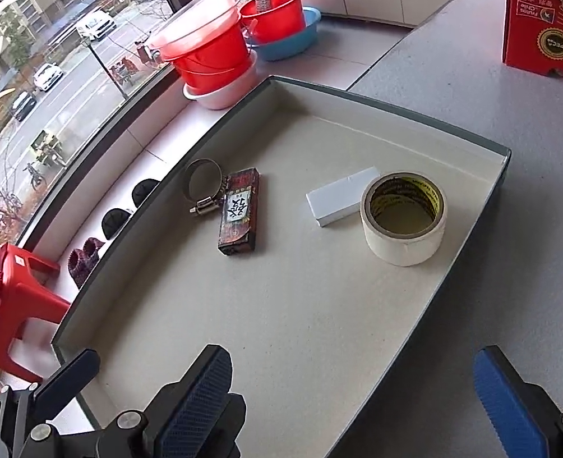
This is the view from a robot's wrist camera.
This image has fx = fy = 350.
The spot at (245, 397) or the spot at (502, 346): which one is farther away from the camera?
Answer:
The spot at (245, 397).
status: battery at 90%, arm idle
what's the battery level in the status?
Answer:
90%
Which one is more in the foreground, the spot at (208, 123) or the spot at (292, 390)?
Answer:
The spot at (292, 390).
How far from the camera would you say the spot at (307, 344) is?
Answer:
About 18.4 centimeters.
How far away does the spot @ (544, 163) sit from the point where this was shot?
Answer:
About 19.2 centimeters.
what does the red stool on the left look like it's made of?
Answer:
Plastic
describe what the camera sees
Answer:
A shallow tray on a grey surface holds a roll of tape, a small white box, a small dark patterned box and a metal hose clamp, with red buckets and a window onto a street behind it.
